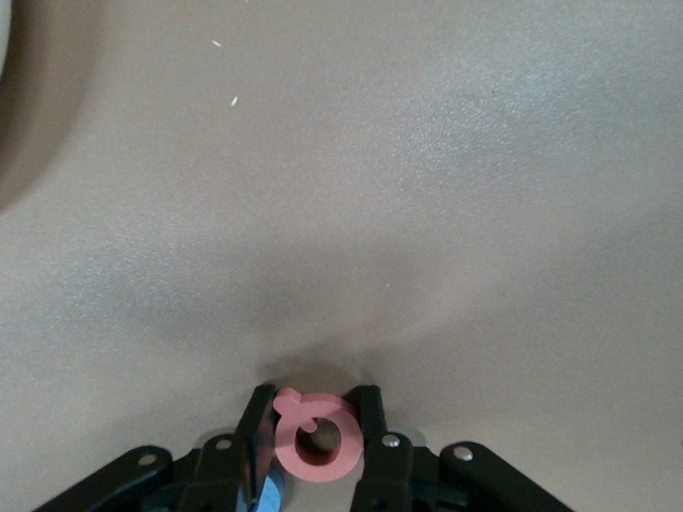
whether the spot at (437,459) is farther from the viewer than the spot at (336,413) No
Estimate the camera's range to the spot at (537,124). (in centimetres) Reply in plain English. Seen from the camera, the spot at (537,124) lies at a depth of 14.3 centimetres.
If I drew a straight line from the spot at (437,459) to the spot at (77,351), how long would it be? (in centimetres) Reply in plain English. A string stretched from the spot at (437,459) to the spot at (77,351) would measure 13.6 centimetres.
